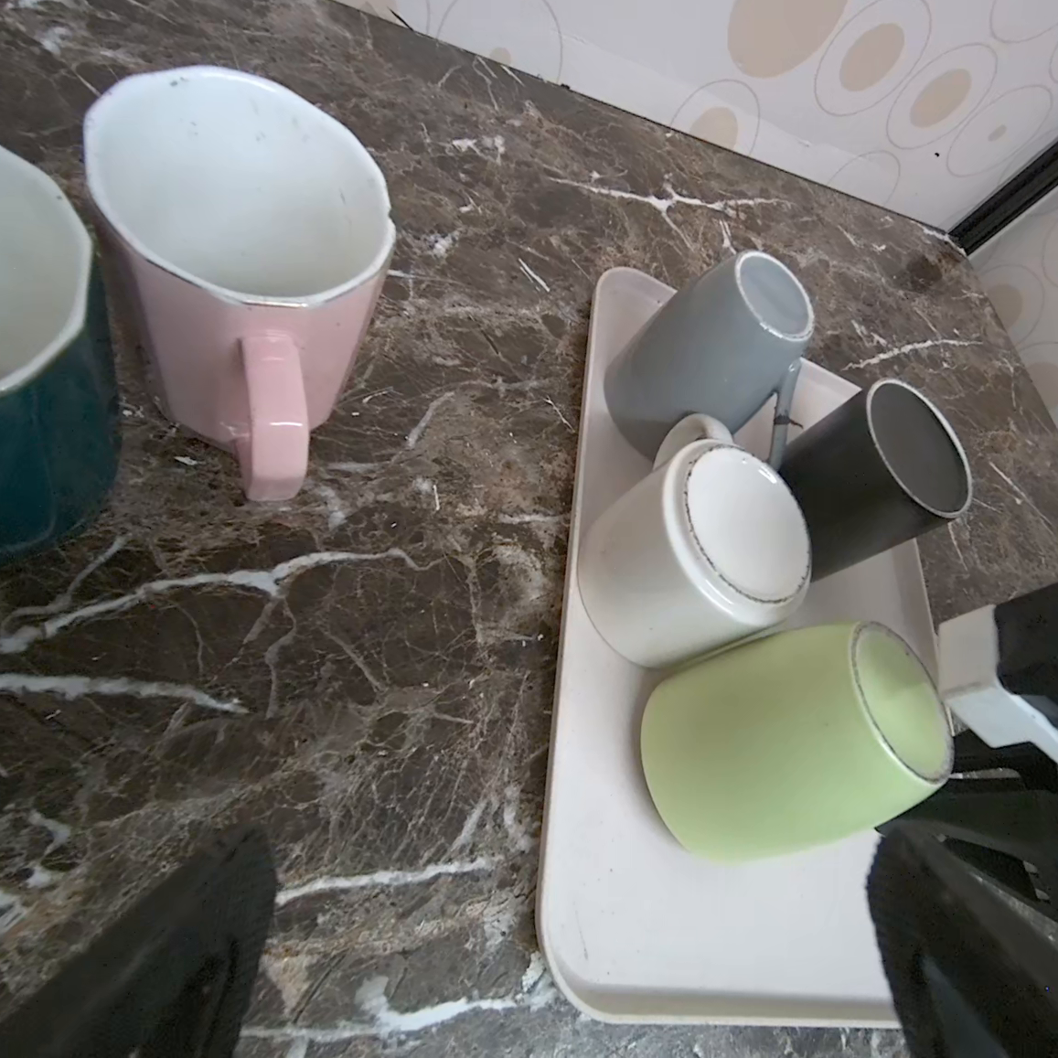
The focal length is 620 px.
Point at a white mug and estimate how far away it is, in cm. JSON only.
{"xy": [689, 561], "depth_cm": 24.5}
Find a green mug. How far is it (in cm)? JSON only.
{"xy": [783, 739], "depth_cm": 23.2}
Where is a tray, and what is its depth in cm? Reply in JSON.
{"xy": [650, 919], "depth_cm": 26.4}
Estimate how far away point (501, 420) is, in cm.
33.3
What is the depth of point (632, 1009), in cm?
24.6
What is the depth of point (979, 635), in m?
0.197
